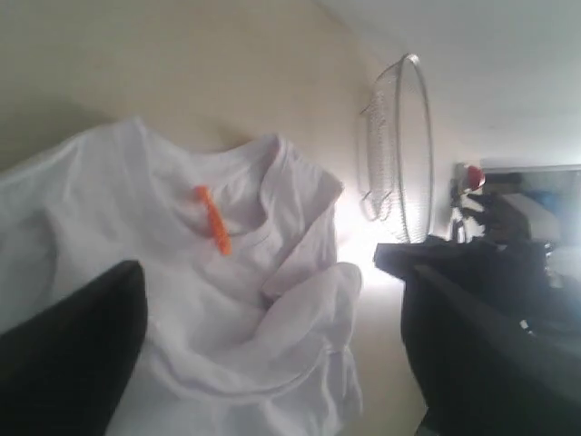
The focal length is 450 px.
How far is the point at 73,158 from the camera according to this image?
0.763ft

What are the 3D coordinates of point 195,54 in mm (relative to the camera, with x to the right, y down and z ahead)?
(-69, -107, 334)

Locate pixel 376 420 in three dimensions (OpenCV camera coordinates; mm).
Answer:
(131, 332, 675)

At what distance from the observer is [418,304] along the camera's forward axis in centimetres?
11.1

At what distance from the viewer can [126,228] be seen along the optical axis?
0.263 meters

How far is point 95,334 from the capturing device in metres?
0.090

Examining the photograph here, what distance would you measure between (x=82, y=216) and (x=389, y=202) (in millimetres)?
523

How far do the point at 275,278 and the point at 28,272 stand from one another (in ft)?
0.759

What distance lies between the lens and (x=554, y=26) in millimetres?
642

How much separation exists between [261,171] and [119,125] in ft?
0.533

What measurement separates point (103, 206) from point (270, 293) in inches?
7.69

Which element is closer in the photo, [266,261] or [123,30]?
[123,30]

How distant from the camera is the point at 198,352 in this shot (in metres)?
0.321

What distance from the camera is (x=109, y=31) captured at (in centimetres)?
27.0

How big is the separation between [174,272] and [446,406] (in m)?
0.234

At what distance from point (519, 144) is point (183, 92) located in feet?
4.693

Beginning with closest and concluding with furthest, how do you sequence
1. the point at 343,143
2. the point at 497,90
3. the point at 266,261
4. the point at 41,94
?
the point at 41,94
the point at 266,261
the point at 343,143
the point at 497,90

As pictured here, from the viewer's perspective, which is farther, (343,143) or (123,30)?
(343,143)

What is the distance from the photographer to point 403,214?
1.974 feet

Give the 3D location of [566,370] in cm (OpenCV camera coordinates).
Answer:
(4.4, 2.7, 7.2)

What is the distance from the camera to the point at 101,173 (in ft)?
0.808

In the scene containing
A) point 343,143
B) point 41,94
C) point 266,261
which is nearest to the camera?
point 41,94

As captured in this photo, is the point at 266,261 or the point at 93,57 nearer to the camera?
the point at 93,57
